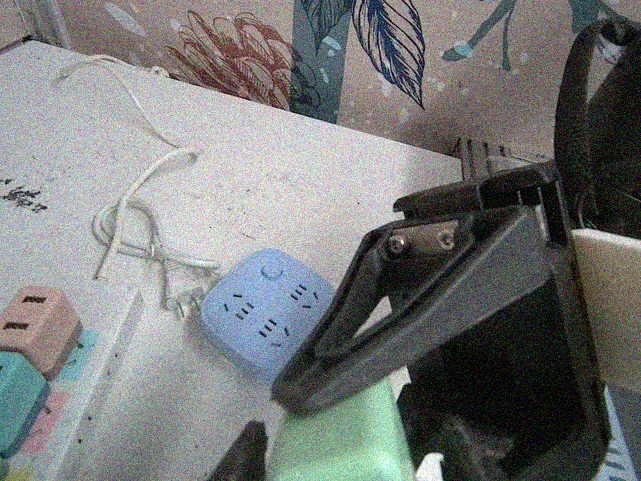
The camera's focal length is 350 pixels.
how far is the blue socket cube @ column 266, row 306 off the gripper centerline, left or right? 71 mm left.
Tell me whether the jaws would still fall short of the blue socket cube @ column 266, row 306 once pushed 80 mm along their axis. Yes.
